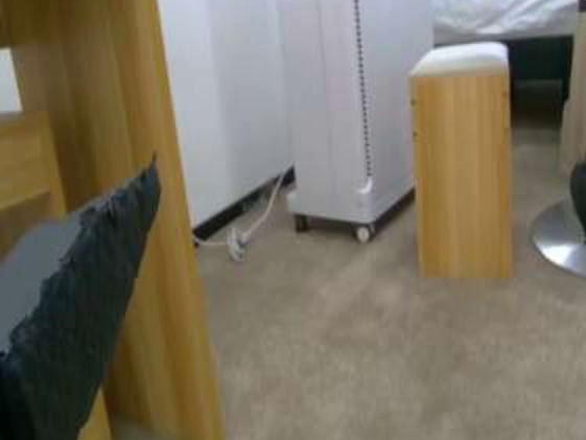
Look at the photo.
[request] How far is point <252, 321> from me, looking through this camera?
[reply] The z-distance from the camera to point <252, 321> is 1.236 m.
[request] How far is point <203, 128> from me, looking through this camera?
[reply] The z-distance from the camera to point <203, 128> is 1.728 m.
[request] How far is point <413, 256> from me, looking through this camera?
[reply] The z-distance from the camera to point <413, 256> is 1.362 m.
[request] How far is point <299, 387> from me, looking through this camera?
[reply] The z-distance from the camera to point <299, 387> is 0.997 m.
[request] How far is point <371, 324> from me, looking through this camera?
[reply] The z-distance from the camera to point <371, 324> is 1.129 m.
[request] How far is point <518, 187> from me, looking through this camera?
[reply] The z-distance from the camera to point <518, 187> is 1.650 m.
